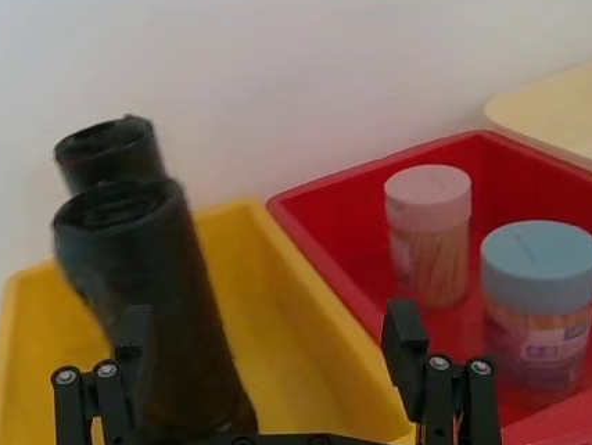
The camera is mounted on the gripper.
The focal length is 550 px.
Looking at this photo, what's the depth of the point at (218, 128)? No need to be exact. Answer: Its depth is about 15 inches.
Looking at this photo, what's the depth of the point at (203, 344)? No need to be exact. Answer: Its depth is about 8 inches.
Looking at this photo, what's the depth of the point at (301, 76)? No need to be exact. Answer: Its depth is about 16 inches.
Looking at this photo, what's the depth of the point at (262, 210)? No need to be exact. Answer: Its depth is about 15 inches.
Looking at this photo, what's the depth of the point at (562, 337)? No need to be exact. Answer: Its depth is about 10 inches.
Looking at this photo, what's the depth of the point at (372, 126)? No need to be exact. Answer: Its depth is about 18 inches.
